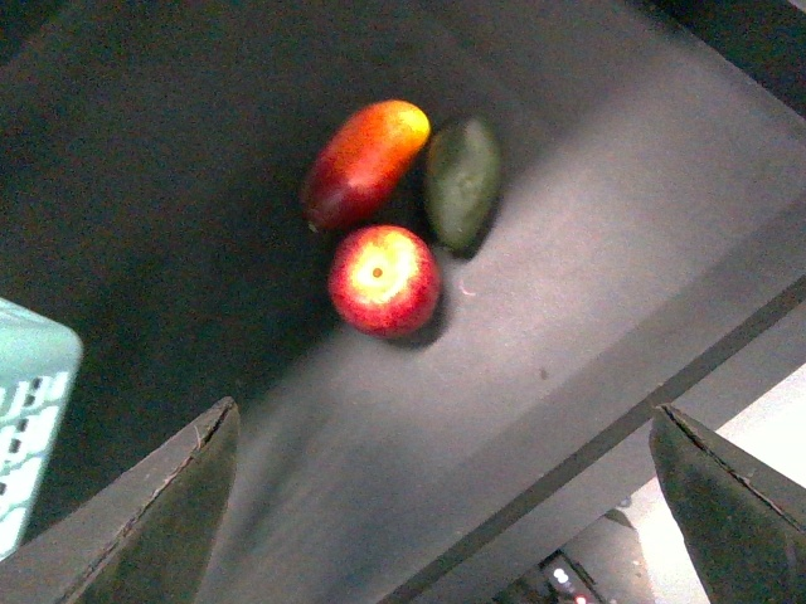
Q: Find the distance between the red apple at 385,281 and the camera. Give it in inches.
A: I'd estimate 12.9in.
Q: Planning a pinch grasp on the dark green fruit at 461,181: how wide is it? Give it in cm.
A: Best guess: 5.6cm.
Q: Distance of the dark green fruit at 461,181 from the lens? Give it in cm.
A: It's roughly 35.6cm from the lens.
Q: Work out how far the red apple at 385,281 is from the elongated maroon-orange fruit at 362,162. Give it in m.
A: Just about 0.103m.
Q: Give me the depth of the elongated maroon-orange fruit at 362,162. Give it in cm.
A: It's roughly 37.2cm from the lens.
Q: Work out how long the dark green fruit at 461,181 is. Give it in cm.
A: Around 10.1cm, longest side.
